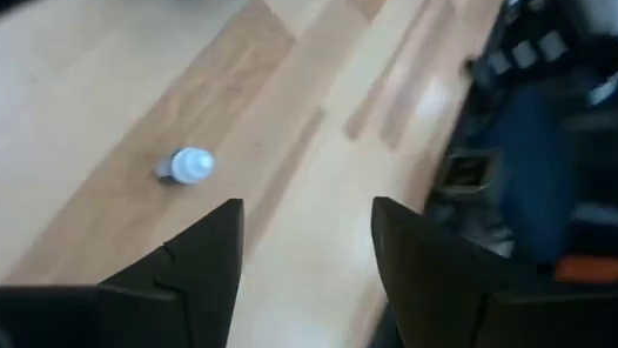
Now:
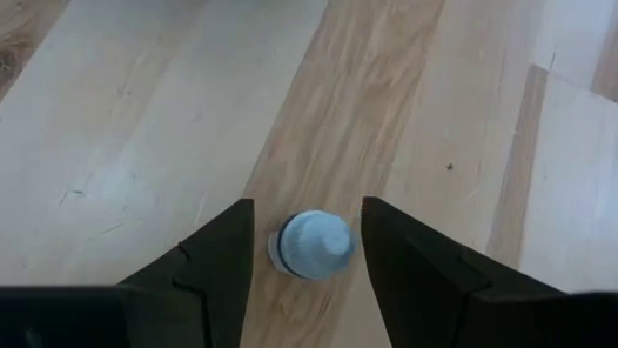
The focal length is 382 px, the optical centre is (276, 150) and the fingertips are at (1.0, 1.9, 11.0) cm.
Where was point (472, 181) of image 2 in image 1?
[267, 157]
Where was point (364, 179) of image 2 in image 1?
[212, 135]
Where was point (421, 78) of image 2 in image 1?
[259, 92]
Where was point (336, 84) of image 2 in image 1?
[211, 77]
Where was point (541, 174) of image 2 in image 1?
[302, 165]
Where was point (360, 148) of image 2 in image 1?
[215, 118]
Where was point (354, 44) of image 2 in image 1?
[230, 58]
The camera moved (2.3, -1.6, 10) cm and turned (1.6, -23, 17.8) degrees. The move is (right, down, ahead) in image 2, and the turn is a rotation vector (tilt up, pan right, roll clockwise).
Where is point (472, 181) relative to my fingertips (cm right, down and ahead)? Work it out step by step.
Same point in image 1: (267, 157)
Lens distortion: small
Corrected for the turn = (267, 157) rotated by (-1.6, 23, -17.8) degrees = (430, 146)
Disparity in x = 430 − 472 = -42 px
Pixels from centre = 430 − 276 = 154 px
Depth = (focal length × move right − pixels from centre × move ahead) ÷ disparity = (382 × 2.3 − 154 × 10) ÷ (-42) = (878.6 − 1540) ÷ (-42) = -661.4 ÷ (-42) = 15.7 cm
Right of the camera = (x − centre x) × depth ÷ focal length = (472 − 276) × 15.7 ÷ 382 = 8.1 cm
Down from the camera = (y − centre y) × depth ÷ focal length = (181 − 150) × 15.7 ÷ 382 = 1.3 cm
From the fingertips = (right, down, depth) − fingertips = (8.1, 1.3, 15.7) − (1.0, 1.9, 11.0) = (7.1, -0.6, 4.7) cm
Is that point where the fingertips would close? no
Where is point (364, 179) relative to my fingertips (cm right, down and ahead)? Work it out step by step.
Same point in image 1: (212, 135)
Lens distortion: small
Corrected for the turn = (212, 135) rotated by (-1.6, 23, -17.8) degrees = (365, 142)
Disparity in y = 142 − 179 = -37 px
Pixels from centre = 142 − 150 = -8 px
Depth = (focal length × move down − pixels from centre × move ahead) ÷ disparity = (382 × (-1.6) − (-8) × 10) ÷ (-37) = (-611.2 − (-80)) ÷ (-37) = -531.2 ÷ (-37) = 14.4 cm
Right of the camera = (x − centre x) × depth ÷ focal length = (364 − 276) × 14.4 ÷ 382 = 3.3 cm
Down from the camera = (y − centre y) × depth ÷ focal length = (179 − 150) × 14.4 ÷ 382 = 1.1 cm
From the fingertips = (right, down, depth) − fingertips = (3.3, 1.1, 14.4) − (1.0, 1.9, 11.0) = (2.3, -0.8, 3.4) cm
Is that point where the fingertips would close? no
